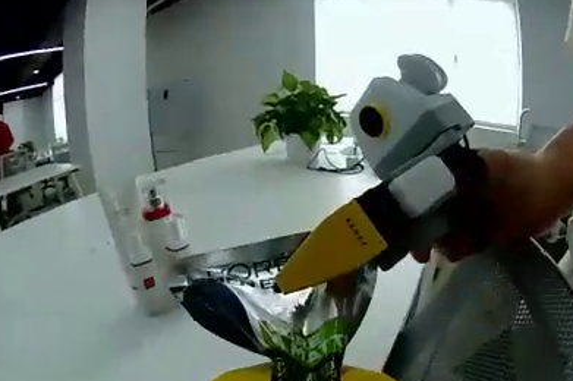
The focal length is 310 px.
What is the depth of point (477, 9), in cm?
171.8
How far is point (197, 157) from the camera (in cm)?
332.6
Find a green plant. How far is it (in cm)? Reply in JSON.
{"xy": [302, 107], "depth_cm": 113.5}
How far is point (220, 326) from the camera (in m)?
0.107
